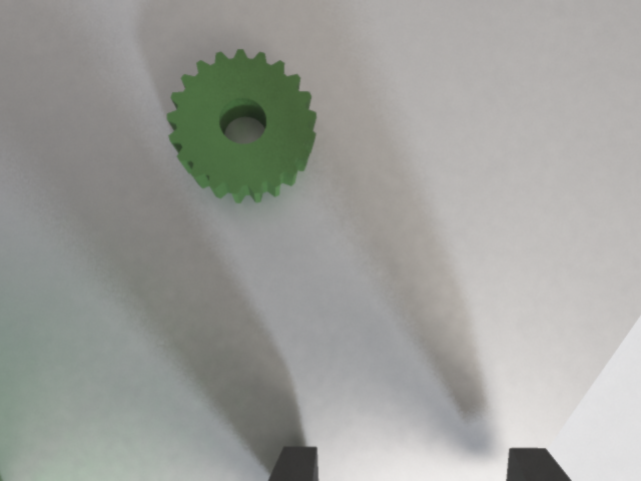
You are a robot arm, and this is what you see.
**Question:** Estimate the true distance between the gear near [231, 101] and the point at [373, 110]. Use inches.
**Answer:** 1.3 inches.

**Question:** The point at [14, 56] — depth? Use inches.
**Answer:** 4.5 inches.

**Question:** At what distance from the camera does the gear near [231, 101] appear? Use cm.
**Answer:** 10.6 centimeters.

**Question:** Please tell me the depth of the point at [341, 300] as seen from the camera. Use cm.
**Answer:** 11.5 centimeters.

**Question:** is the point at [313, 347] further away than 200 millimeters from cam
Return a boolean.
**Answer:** False

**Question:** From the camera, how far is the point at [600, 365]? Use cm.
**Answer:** 11.9 centimeters.

